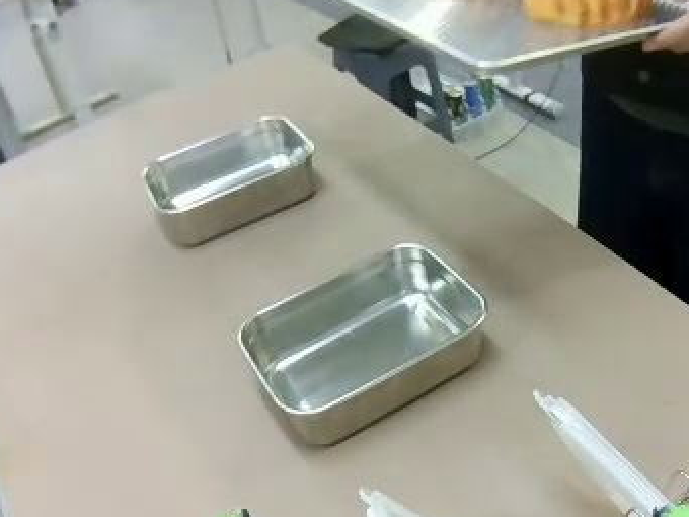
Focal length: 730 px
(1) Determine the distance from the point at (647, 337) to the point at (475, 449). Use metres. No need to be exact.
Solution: 0.19
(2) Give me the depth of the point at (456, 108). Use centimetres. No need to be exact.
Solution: 268
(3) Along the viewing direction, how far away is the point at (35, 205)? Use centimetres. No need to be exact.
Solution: 93
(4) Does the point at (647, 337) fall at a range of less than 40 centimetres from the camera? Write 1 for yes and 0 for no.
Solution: 0
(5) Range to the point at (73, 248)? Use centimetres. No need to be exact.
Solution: 84
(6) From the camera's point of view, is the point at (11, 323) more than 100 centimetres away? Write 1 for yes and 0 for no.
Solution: 0
